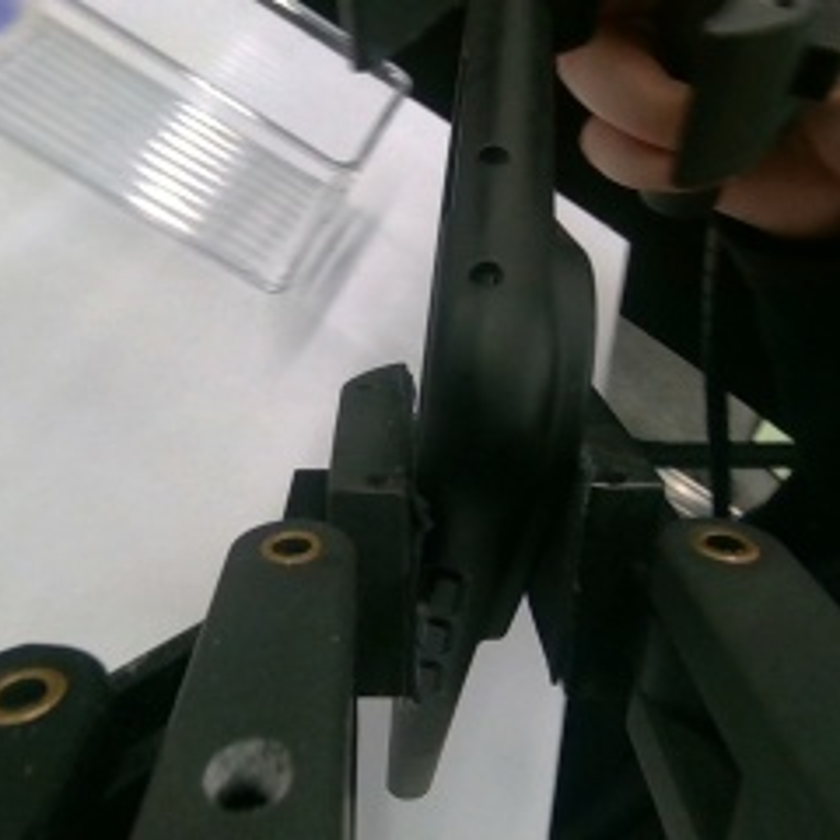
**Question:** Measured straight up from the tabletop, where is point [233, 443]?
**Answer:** 0.0 inches

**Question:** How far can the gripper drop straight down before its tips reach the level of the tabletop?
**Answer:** 6.1 inches

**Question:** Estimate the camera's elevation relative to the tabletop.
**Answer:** 9.1 inches

